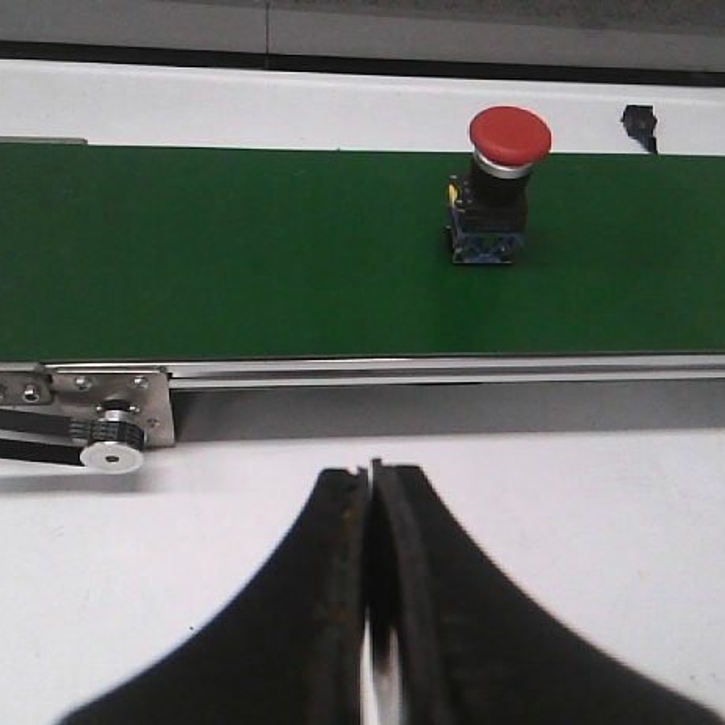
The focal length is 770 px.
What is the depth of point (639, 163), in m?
0.462
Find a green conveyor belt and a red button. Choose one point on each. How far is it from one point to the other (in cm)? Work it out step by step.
Green conveyor belt: pixel (54, 251), depth ≈ 37.8 cm
Red button: pixel (512, 137), depth ≈ 34.8 cm
Gap across the image ≈ 22.4 cm
Depth gap = 37.8 - 34.8 = 3.0 cm
Distance = √(gap across the image² + depth gap²) = √(22.4² + 3.0²) = 22.6 cm
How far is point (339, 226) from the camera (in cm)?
40.6
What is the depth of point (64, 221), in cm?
39.0
